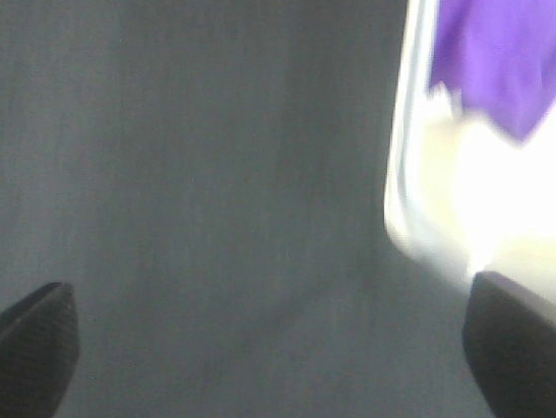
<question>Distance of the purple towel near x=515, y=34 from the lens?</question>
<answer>~41.0 cm</answer>
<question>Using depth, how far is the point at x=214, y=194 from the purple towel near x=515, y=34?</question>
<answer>~27.5 cm</answer>
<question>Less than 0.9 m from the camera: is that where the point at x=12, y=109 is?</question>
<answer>yes</answer>
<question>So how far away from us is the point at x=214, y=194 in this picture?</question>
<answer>~42.0 cm</answer>
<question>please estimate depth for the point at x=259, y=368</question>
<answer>~40.0 cm</answer>
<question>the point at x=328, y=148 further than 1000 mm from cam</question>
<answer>no</answer>
